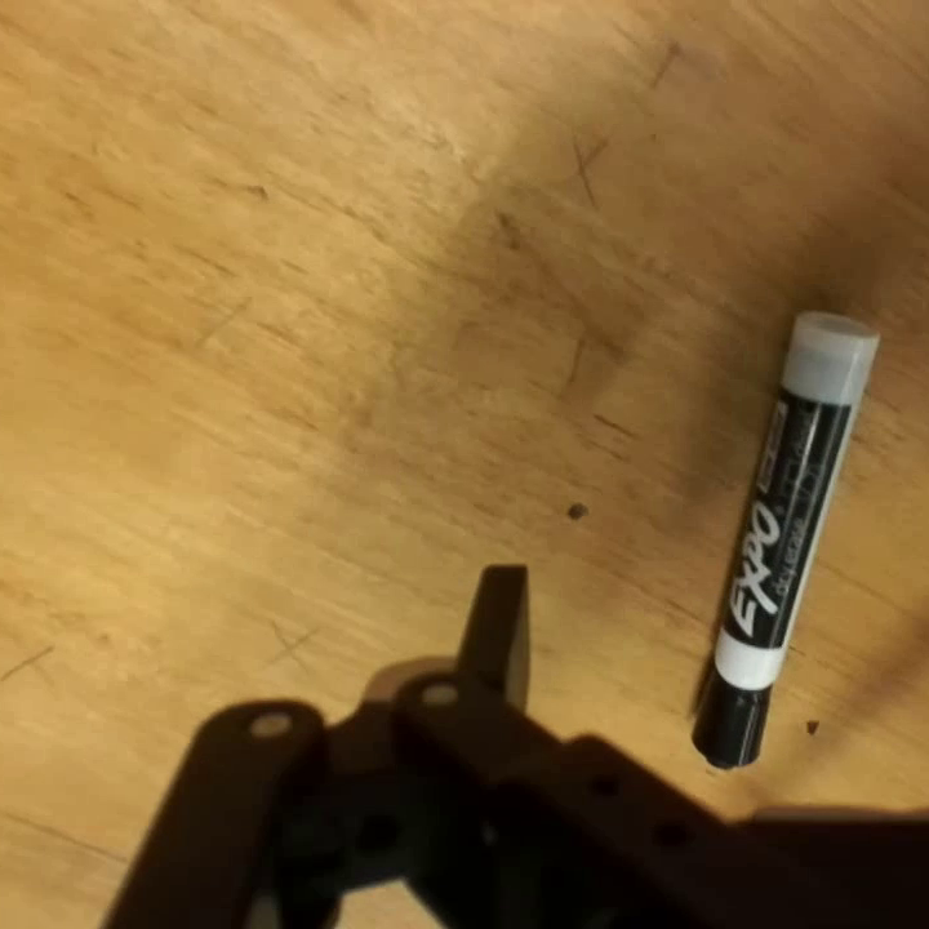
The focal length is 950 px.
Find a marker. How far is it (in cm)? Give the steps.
Position in the image: (781, 543)
Edges: (714, 767), (841, 316)
Span in pixels = sqrt((841 - 714)**2 + (767 - 316)**2) = 469 px
Physical span ~ 11.3 cm
Distance = focal length * physical span / span in pixels = 950 * 11.3 / 469 = 22.9 cm
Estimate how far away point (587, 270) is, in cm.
20.5
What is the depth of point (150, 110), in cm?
19.0
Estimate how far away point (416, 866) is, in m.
0.116
